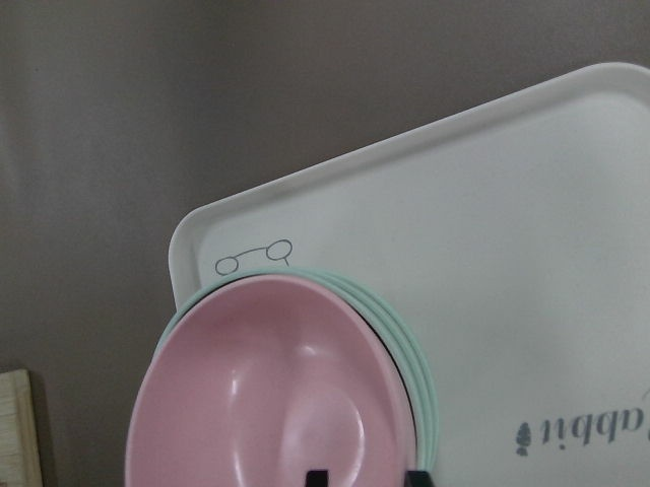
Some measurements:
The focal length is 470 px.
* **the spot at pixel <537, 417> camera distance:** 0.242 meters
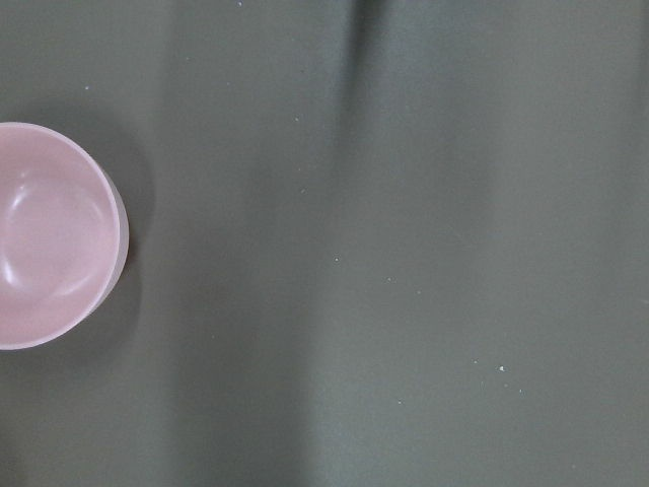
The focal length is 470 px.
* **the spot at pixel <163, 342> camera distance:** 0.327 meters
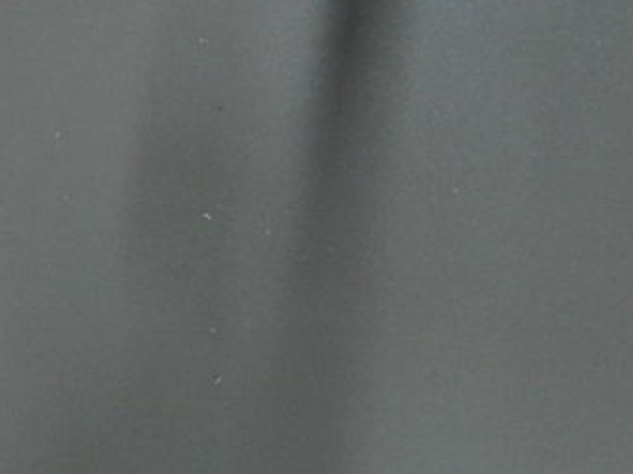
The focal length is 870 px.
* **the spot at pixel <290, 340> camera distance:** 0.271 meters
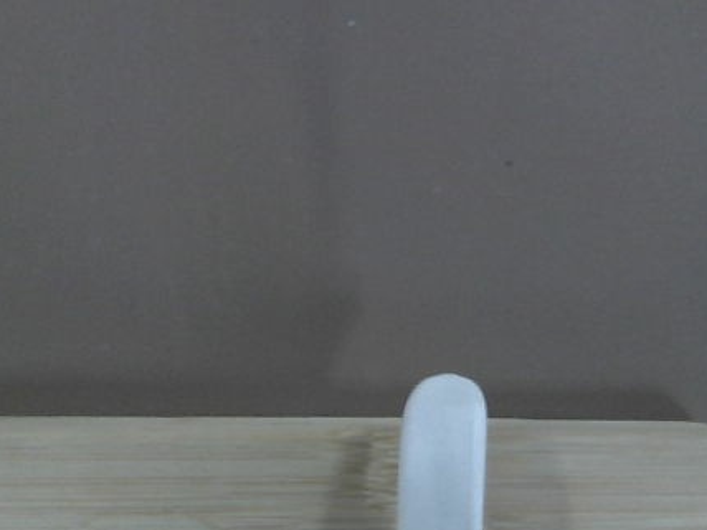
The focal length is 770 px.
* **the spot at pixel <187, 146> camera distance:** 0.196 meters
